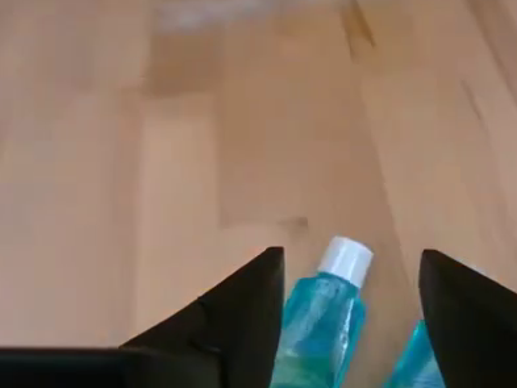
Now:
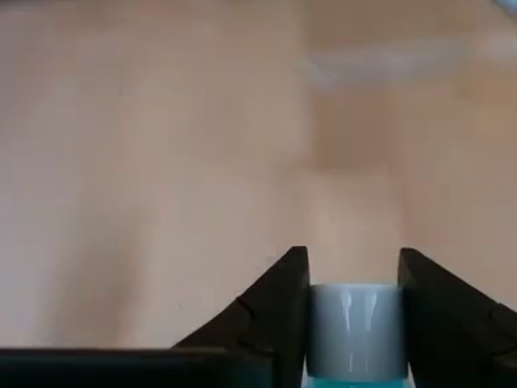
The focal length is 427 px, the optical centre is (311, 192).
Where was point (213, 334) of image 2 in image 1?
on the gripper
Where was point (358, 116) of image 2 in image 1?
[193, 49]
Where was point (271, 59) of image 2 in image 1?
[125, 6]
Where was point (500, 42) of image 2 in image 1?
out of view
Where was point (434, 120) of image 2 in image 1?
[255, 51]
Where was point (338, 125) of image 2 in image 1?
[175, 57]
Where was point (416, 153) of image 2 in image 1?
[236, 76]
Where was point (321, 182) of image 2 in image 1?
[156, 100]
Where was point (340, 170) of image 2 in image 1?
[172, 91]
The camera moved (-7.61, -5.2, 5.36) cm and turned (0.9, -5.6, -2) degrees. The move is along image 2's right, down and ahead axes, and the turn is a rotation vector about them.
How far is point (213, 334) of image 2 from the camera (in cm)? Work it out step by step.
In image 1: it moves with the camera, so can't triangulate
Estimated depth ≈ 6.2 cm
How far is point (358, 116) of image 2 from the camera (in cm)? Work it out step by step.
In image 1: (193, 49)
Lens distortion: small
With the camera's turn undone = (193, 49) rotated by (-0.9, 5.6, 2) degrees = (242, 56)
Disparity in x = 242 - 358 = -116 px
Pixels from centre = 242 - 311 = -69 px
Depth = (focal length · move right - pixels from centre · move ahead) / disparity = (427 · (-7.61) - (-69) · 5.36) / (-116) = (-3249.47 - (-369.84)) / (-116) = -2879.63 / (-116) = 24.8 cm
